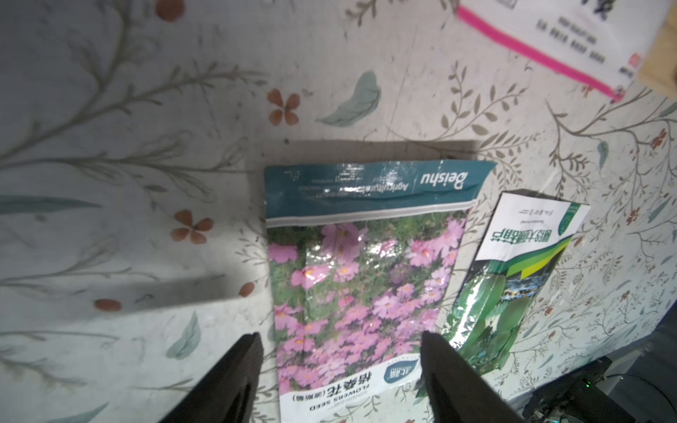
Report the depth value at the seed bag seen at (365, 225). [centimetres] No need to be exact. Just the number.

11

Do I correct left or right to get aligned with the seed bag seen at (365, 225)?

right

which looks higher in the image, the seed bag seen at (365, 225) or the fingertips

the seed bag seen at (365, 225)

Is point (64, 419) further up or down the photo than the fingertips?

down

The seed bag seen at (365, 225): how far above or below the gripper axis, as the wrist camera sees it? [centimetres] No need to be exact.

3 up

